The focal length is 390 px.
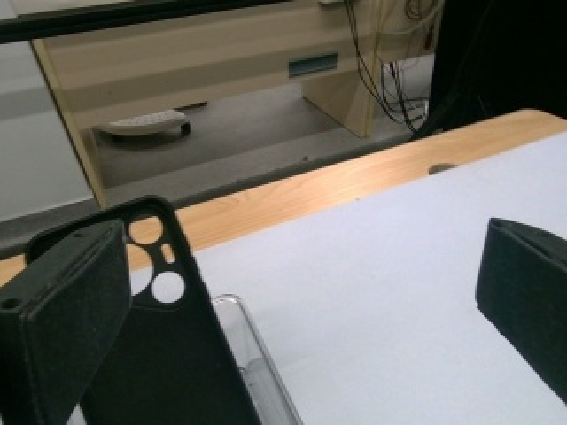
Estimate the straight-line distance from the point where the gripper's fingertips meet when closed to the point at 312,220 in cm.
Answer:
27.2

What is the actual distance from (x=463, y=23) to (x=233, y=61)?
78.4 centimetres

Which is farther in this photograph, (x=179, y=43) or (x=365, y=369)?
(x=179, y=43)

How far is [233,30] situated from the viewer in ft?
4.17

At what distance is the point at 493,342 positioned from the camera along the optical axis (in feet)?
0.92

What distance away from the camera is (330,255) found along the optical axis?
1.140ft

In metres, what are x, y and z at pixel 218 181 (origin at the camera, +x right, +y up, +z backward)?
(-0.266, 0.126, -1.555)

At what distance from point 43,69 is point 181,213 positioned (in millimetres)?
968

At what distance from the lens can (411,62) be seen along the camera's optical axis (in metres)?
1.66

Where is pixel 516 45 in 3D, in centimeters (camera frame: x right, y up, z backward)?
(79.3, 57.2, -134.9)

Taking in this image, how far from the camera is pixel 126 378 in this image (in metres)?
0.20

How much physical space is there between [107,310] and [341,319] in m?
0.24

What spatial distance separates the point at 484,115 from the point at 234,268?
4.694ft

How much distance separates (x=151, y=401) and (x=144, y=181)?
1.48 meters

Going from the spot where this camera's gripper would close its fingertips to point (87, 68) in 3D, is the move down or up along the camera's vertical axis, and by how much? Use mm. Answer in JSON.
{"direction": "up", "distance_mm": 453}

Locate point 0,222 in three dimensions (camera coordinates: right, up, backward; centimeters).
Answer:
(-97.7, -3.4, -126.4)

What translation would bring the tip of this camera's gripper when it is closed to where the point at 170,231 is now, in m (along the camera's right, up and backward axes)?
(-0.066, -0.003, -0.098)

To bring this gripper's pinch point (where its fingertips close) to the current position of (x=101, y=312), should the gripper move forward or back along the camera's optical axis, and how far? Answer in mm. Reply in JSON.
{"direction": "back", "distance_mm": 37}

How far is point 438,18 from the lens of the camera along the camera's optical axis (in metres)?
1.57

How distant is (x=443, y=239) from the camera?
1.184 ft

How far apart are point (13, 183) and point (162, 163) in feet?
1.94

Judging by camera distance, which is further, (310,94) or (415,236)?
(310,94)

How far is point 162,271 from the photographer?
21.0cm

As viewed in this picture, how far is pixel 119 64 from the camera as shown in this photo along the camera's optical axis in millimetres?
1179

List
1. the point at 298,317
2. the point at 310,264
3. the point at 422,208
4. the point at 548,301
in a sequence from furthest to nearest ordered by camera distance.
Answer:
the point at 422,208 → the point at 310,264 → the point at 298,317 → the point at 548,301

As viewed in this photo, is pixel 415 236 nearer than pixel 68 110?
Yes

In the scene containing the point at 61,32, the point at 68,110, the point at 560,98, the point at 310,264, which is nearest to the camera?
the point at 310,264
